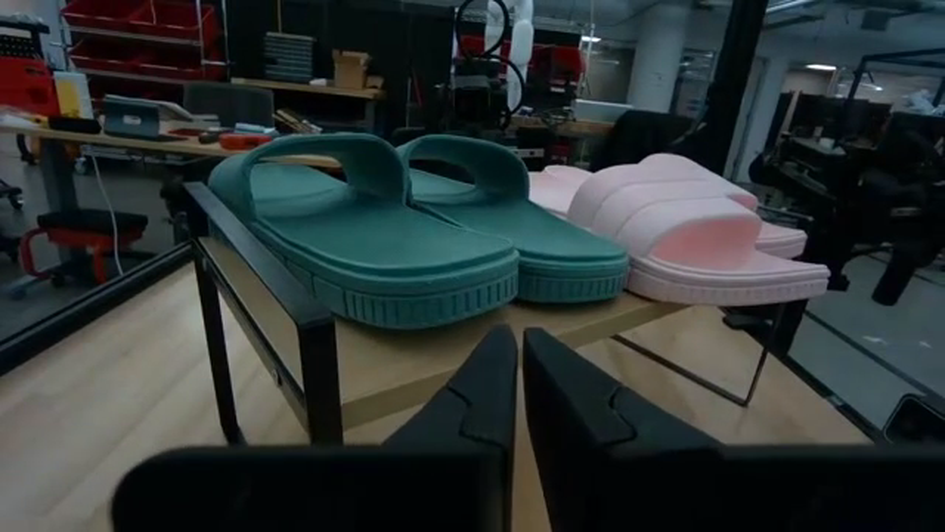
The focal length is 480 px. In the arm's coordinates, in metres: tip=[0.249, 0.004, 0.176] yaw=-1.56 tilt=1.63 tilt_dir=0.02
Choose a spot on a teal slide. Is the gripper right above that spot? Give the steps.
Teal slide: at (402, 271)
Going straight down, the gripper lands: below the picture
Error right in the picture: about -0.038 m
Error up in the picture: about 0.079 m
Picture right, in the arm's axes = (cos(yaw), sin(yaw)) = (cos(-1.56), sin(-1.56)) = (0.011, -1.000)
Picture up, in the arm's axes = (-sin(yaw), cos(yaw)) = (1.000, 0.011)
Move = error right * picture right + error up * picture up = -0.038 * (0.011, -1.000) + 0.079 * (1.000, 0.011) = (0.079, 0.039) m
New position = tip + move = (0.249, 0.004) + (0.079, 0.039) = (0.328, 0.043) m
Length of the move = sqrt(0.079^2 + 0.039^2) = 0.088 m
Lined up (within 0.02 m)? 0.088 >= 0.02, so no
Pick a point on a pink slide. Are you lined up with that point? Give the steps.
Pink slide: at (684, 229)
Going straight down, the gripper lands: below the picture
Error right in the picture: about 0.109 m
Error up in the picture: about 0.169 m
Picture right, in the arm's axes = (cos(yaw), sin(yaw)) = (cos(-1.56), sin(-1.56)) = (0.011, -1.000)
Picture up, in the arm's axes = (-sin(yaw), cos(yaw)) = (1.000, 0.011)
Move = error right * picture right + error up * picture up = 0.109 * (0.011, -1.000) + 0.169 * (1.000, 0.011) = (0.170, -0.107) m
New position = tip + move = (0.249, 0.004) + (0.170, -0.107) = (0.419, -0.103) m
Length of the move = sqrt(0.170^2 + (-0.107)^2) = 0.201 m
Lined up (within 0.02 m)? 0.201 >= 0.02, so no
